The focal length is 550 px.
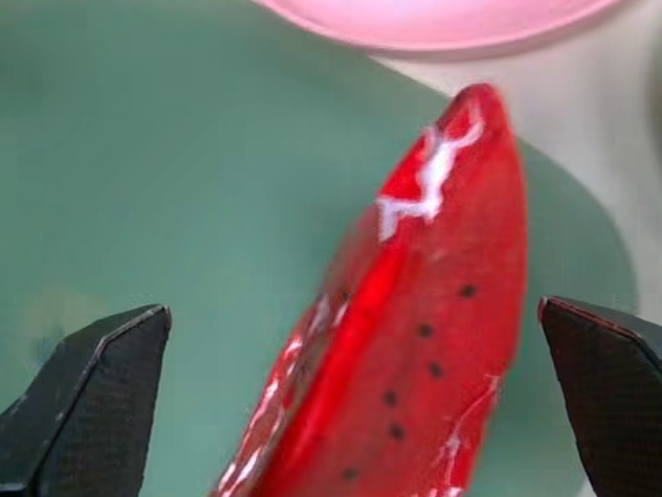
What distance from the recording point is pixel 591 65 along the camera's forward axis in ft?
0.63

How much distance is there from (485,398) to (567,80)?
11.6cm

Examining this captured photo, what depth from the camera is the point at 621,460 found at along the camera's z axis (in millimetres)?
78

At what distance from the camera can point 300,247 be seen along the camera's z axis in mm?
190

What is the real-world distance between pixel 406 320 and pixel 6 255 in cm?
17.8

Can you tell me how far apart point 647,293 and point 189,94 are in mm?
177

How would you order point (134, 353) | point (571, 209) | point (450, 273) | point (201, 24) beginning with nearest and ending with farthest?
point (134, 353) → point (450, 273) → point (571, 209) → point (201, 24)

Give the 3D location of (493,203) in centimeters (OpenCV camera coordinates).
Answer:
(3.5, -1.0, 12.2)

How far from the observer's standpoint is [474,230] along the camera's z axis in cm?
11.8

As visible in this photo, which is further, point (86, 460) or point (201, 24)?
point (201, 24)

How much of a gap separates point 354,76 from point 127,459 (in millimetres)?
166

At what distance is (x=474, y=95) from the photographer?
0.11 metres

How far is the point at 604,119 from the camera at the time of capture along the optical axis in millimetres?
186

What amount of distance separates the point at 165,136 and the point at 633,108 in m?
0.17

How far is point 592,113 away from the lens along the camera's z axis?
187 millimetres

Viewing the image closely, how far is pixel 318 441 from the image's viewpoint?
0.323 ft

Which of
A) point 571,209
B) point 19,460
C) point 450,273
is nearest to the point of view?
point 19,460

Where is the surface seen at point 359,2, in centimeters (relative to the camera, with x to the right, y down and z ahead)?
(1.1, -9.6, 21.6)

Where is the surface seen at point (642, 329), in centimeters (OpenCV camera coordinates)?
(4.4, 1.1, 7.8)

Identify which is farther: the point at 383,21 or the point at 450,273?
the point at 383,21

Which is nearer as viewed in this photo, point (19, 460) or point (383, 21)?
point (19, 460)

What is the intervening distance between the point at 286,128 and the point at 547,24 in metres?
0.10

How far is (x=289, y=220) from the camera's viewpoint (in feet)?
0.64
